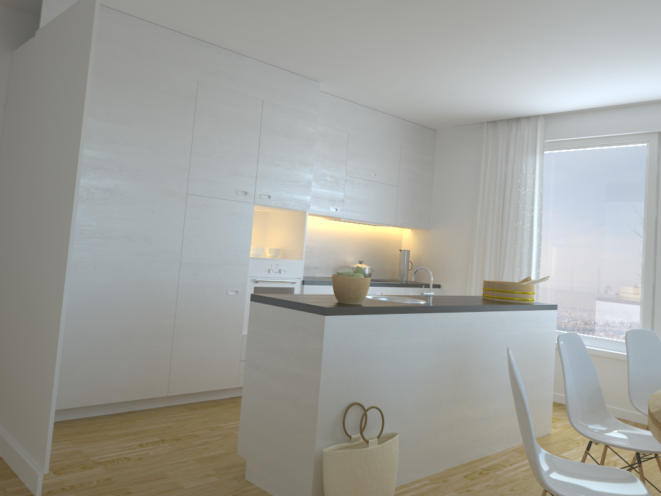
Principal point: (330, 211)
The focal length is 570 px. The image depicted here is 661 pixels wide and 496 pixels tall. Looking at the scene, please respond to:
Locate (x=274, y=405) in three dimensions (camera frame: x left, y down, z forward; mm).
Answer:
(280, 968, 2863)

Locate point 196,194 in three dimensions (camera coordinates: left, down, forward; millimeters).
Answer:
(991, -132, 4227)

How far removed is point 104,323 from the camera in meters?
3.76

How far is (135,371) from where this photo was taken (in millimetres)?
3907

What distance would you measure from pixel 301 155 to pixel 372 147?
1.16m

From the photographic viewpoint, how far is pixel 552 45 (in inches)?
151

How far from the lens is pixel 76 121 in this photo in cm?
279

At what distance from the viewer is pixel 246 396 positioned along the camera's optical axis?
120 inches

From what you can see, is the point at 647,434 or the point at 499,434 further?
the point at 499,434

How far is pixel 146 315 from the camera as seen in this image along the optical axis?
3.96 m

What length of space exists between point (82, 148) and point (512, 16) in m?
2.54

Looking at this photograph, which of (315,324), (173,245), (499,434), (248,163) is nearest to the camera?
(315,324)

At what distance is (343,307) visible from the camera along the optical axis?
275cm

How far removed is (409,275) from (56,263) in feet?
14.8

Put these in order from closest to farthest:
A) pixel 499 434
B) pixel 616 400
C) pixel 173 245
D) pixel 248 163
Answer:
pixel 499 434, pixel 173 245, pixel 248 163, pixel 616 400

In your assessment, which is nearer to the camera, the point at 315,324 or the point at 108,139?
the point at 315,324

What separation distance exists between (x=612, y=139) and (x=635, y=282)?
4.26 ft

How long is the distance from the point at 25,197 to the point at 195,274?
134 centimetres

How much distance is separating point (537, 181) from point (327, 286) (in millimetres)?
2298

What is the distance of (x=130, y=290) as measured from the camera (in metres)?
3.88

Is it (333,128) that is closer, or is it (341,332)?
(341,332)

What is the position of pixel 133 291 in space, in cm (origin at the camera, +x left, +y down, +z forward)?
(134, 54, 389)

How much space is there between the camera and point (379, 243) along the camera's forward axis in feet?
21.3
